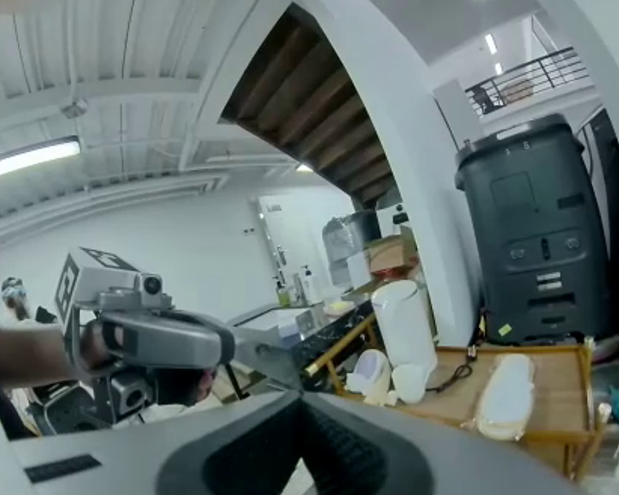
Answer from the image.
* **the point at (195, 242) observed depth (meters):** 3.02
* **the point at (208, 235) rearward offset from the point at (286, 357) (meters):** 2.55
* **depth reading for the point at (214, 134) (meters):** 2.28
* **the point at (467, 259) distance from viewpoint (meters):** 1.19
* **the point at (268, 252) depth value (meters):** 3.63
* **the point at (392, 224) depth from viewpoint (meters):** 1.78
